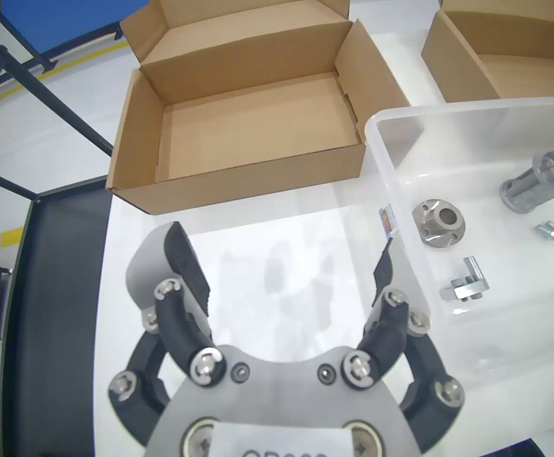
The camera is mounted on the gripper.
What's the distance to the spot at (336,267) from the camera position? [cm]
It's 22.5 cm away.

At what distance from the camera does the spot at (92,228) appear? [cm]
I'd say 48.6 cm.

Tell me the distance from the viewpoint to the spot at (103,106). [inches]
Looks like 50.6 in.

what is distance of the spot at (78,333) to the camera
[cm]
It's 41.0 cm away.

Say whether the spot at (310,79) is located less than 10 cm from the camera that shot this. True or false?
false

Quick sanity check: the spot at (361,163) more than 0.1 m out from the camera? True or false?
true

